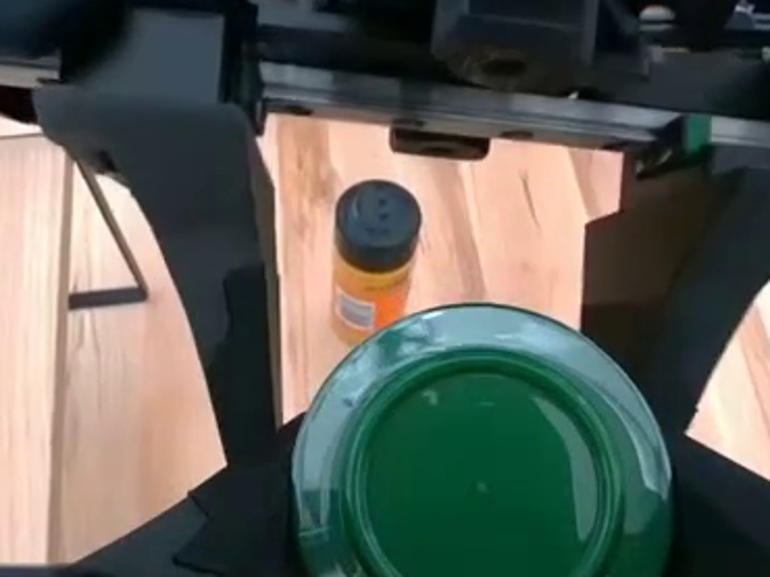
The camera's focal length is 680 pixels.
Between the black lid at (379, 217) and the green-lidded jar at (485, 515), the lens is nearest to the green-lidded jar.
The black lid at (379, 217) has a width of 0.042 meters.
From the black lid at (379, 217) to the green-lidded jar at (485, 515) it is 0.278 meters.
